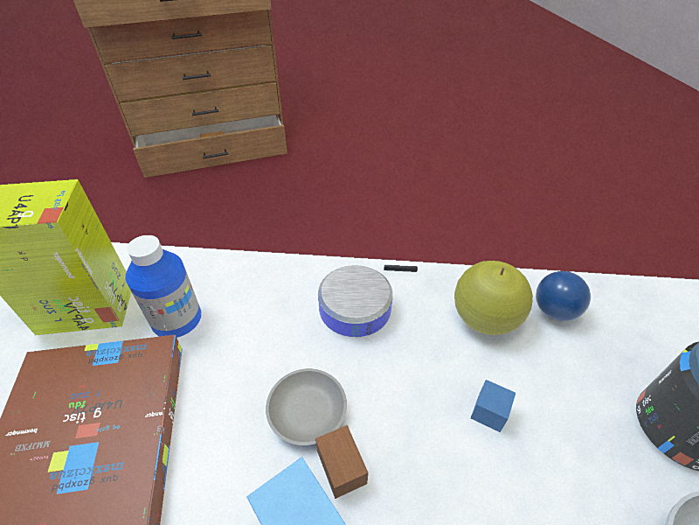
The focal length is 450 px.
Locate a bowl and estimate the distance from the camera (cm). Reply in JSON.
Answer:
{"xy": [306, 406], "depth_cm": 44.0}

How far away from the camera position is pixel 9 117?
2.258 metres

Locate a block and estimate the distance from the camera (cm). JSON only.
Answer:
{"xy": [342, 461], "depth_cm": 37.9}

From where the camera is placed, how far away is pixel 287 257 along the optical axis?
23.07 inches

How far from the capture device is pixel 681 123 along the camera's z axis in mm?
2249

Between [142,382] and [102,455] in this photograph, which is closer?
[102,455]

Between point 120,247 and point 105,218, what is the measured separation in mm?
1308

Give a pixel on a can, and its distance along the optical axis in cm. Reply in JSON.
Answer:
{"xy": [355, 301], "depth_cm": 49.1}

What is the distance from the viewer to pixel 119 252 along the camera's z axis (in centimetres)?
59.1

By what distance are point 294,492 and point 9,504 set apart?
23.5 centimetres

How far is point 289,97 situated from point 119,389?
2.243m

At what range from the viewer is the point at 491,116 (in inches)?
90.08

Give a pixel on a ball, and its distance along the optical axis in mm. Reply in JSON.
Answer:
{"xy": [563, 296], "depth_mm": 481}

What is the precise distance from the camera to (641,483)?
39.6cm

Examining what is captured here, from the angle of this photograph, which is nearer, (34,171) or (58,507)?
(58,507)

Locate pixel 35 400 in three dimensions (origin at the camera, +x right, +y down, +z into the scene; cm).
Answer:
(-29.4, 12.9, 41.7)

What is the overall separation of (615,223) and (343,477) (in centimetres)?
173.3

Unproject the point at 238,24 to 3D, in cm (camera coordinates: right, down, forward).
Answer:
(-41.6, -89.7, 168.0)

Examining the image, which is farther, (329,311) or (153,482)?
(329,311)

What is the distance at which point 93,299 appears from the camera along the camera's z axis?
0.470 metres

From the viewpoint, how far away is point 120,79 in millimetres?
1685
